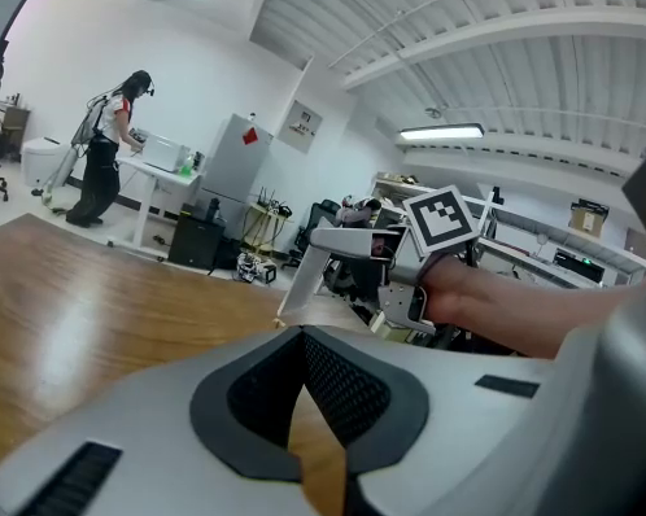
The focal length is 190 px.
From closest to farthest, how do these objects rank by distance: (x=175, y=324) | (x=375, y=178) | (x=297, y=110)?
(x=175, y=324), (x=297, y=110), (x=375, y=178)

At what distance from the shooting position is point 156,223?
1.841 meters

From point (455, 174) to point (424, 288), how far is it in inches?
151.72

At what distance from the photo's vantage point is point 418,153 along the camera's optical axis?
3389 mm

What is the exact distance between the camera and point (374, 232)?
0.693ft

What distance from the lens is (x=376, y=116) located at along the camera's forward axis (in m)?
2.833

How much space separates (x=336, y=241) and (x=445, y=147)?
4023 millimetres

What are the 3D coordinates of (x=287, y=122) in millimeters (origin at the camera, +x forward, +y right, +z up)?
(2121, -444, 1743)

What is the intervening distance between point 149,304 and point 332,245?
0.361m

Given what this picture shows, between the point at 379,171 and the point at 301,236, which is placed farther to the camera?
the point at 379,171

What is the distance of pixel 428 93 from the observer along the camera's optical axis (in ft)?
5.758

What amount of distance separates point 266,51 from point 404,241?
3197 mm

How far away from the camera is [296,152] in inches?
93.24

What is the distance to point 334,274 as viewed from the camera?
180.4 centimetres

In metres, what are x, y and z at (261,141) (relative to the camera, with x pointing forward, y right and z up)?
(1.773, -0.647, 1.220)

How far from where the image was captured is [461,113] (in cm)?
191.5

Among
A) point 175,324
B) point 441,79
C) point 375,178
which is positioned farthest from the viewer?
point 375,178

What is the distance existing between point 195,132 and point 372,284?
2.696m

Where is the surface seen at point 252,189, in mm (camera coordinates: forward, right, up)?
(2291, -903, 858)

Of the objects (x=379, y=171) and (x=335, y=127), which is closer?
(x=335, y=127)

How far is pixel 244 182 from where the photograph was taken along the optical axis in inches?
74.49

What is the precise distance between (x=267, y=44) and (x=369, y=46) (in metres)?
1.397

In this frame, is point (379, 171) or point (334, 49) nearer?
point (334, 49)
